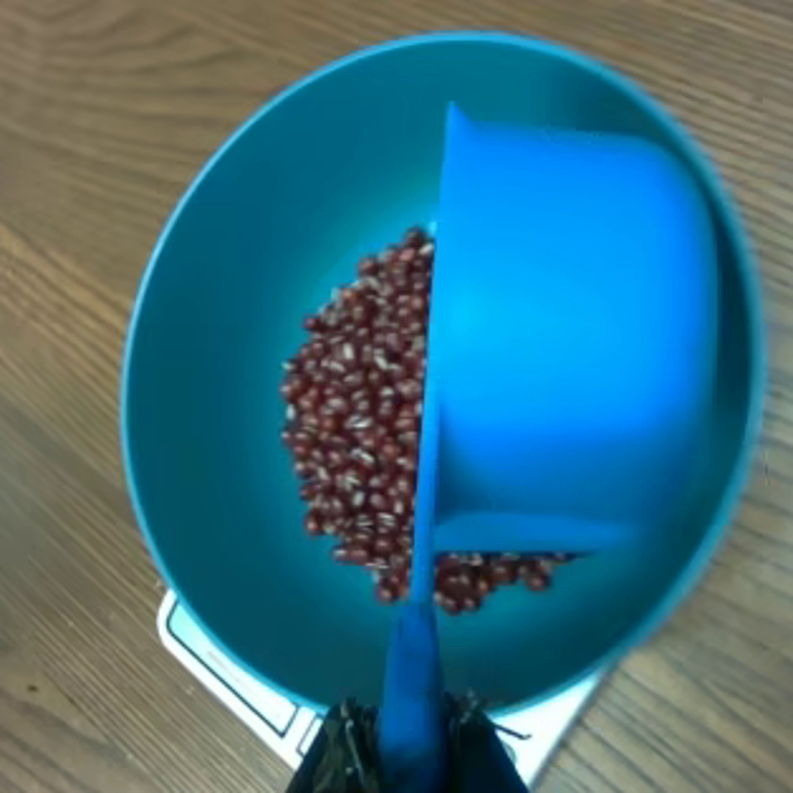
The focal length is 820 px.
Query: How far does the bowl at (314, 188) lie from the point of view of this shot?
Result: 24.3 cm
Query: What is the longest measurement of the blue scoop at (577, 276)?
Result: 7.6 cm
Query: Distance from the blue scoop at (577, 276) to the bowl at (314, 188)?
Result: 13.6 cm
